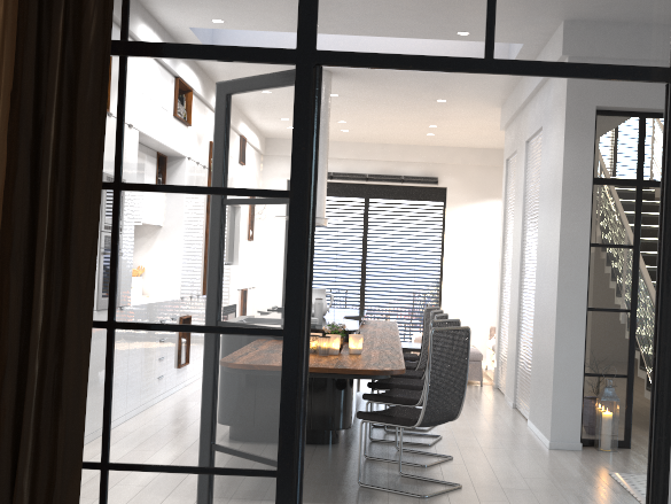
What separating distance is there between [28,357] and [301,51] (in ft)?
4.78

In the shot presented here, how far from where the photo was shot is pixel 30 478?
344 cm

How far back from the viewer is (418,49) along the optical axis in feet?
12.4

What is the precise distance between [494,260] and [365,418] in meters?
10.3

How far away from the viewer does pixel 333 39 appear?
12.5 ft

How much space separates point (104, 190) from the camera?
383 cm

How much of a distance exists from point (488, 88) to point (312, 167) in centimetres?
756

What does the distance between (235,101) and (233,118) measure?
2.5 inches

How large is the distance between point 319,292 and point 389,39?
562 centimetres

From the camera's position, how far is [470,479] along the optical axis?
6596 mm

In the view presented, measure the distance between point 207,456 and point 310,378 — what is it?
12.3 feet

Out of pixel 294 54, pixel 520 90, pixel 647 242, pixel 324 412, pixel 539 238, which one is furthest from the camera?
pixel 647 242

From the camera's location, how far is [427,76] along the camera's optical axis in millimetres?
10467

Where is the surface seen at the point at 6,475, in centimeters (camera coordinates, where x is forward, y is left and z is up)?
(348, 110, -75)

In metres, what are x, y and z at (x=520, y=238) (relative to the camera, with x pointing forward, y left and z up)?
(10.27, -1.88, 0.14)

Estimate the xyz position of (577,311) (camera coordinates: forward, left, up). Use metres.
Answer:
(7.86, -1.89, -0.47)

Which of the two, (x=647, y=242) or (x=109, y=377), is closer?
(x=109, y=377)

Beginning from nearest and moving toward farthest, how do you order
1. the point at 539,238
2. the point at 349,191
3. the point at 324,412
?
the point at 324,412
the point at 539,238
the point at 349,191

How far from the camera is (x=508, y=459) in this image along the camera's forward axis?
7337 mm

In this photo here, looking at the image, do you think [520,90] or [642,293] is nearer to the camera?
[642,293]

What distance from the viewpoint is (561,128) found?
26.4 ft

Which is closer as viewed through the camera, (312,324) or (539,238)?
(312,324)

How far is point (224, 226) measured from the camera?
381cm
